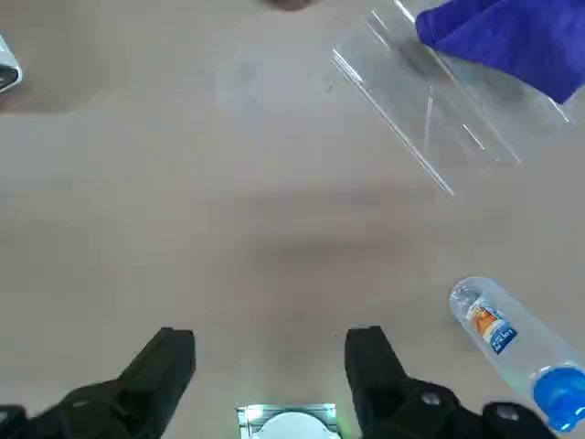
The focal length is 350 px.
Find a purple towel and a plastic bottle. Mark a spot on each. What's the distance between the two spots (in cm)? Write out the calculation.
Purple towel: pixel (531, 40), depth ≈ 39.3 cm
Plastic bottle: pixel (531, 357), depth ≈ 43.0 cm
Difference across the image ≈ 37.0 cm
Depth difference = 43.0 - 39.3 = 3.7 cm
Distance = √(difference across the image² + depth difference²) = √(37.0² + 3.7²) = 37.2 cm
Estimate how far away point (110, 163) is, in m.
0.584
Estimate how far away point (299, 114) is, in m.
0.552
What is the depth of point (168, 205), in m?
0.599
